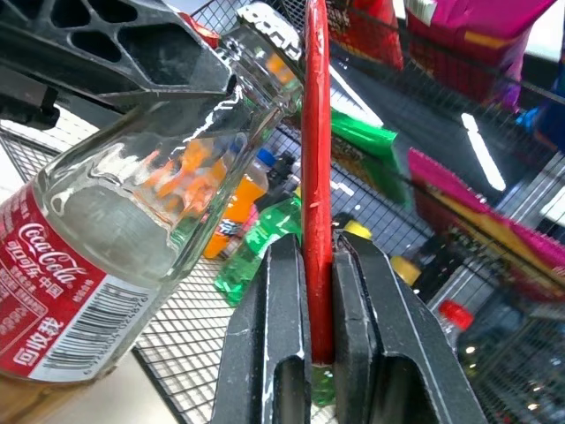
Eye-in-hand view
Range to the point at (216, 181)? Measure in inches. 4.4
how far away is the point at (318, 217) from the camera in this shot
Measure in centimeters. 7.9
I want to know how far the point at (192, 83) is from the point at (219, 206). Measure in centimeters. 4.3
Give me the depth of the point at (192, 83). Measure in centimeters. 8.9
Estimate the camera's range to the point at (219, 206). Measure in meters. 0.118
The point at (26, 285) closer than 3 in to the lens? No
